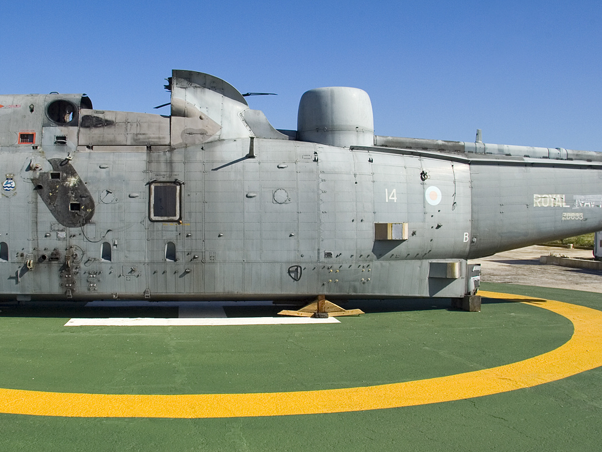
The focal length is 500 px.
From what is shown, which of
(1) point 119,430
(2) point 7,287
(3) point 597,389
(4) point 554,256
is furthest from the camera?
(4) point 554,256

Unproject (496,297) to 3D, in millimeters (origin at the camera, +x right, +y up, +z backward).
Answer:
(4942, -1810, -13328)

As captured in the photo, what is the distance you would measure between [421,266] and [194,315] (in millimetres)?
4770

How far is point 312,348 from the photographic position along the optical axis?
7.74 meters

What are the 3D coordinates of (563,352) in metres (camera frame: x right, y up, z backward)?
(3.92, -1.90, -7.98)

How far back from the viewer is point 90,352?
7.17 m

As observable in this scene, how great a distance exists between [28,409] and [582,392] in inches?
245

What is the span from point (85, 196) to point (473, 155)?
27.7 feet

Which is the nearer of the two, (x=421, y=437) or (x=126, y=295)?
(x=421, y=437)

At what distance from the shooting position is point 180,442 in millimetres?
4433

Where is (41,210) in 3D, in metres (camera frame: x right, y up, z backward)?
(-5.00, 0.30, -9.15)

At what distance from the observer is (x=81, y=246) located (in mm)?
9236

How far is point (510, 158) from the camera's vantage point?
11.7 m

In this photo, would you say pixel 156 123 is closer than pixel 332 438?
No

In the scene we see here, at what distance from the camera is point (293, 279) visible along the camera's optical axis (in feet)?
32.2

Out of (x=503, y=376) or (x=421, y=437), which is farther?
(x=503, y=376)

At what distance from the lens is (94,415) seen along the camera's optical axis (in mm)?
4913

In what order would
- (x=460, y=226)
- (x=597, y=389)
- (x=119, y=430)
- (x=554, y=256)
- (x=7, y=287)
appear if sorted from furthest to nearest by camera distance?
(x=554, y=256), (x=460, y=226), (x=7, y=287), (x=597, y=389), (x=119, y=430)

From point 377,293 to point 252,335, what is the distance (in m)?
3.00

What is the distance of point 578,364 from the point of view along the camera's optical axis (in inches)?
289

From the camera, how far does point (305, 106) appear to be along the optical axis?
10686mm

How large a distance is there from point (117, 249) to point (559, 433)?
749 centimetres

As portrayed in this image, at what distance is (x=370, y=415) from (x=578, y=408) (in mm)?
2290
